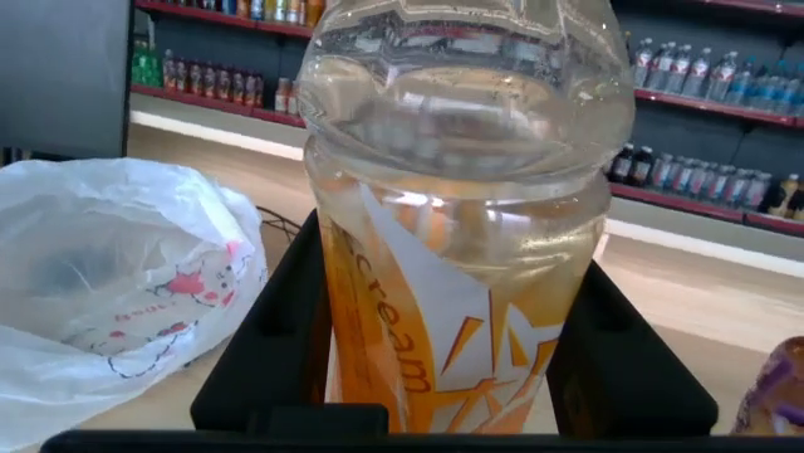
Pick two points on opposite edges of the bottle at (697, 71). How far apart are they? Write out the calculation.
Physical span ≈ 19.6 cm
Edges: (690, 95), (705, 47)
Apparent span = √((705 − 690)² + (95 − 47)²) = 50 px
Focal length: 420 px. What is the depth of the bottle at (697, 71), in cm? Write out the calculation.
Distance from the camera = focal length × physical span ÷ apparent span = 420 × 19.6 ÷ 50 = 164.6 cm
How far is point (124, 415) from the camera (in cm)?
34.8
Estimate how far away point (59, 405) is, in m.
0.328
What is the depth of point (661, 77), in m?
1.644
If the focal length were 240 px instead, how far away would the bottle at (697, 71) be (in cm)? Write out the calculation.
Distance from the camera = focal length × physical span ÷ apparent span = 240 × 19.6 ÷ 50 = 94.1 cm
